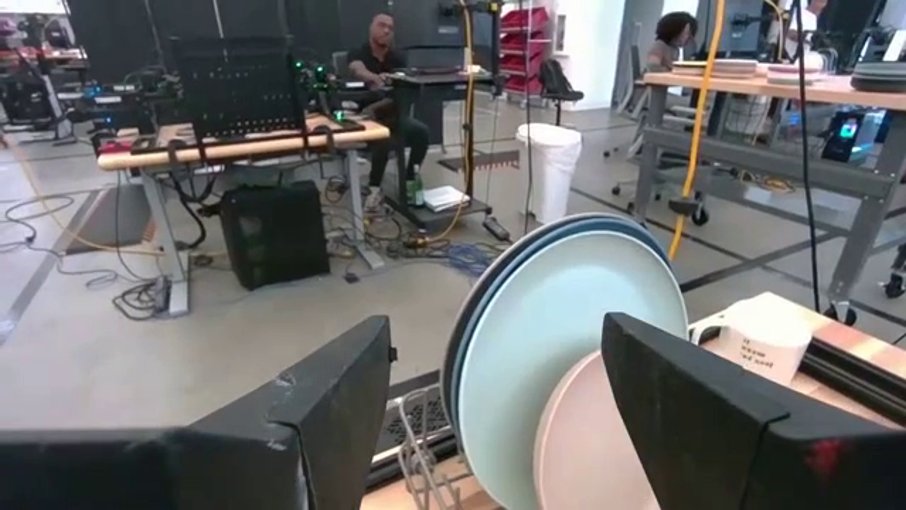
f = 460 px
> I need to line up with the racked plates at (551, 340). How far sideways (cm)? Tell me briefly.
7.2 cm to the right, roughly.
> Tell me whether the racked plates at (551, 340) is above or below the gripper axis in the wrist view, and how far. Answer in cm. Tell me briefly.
Target offset 14.8 cm down.
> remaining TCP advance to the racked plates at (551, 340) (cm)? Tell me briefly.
Still 25.7 cm.
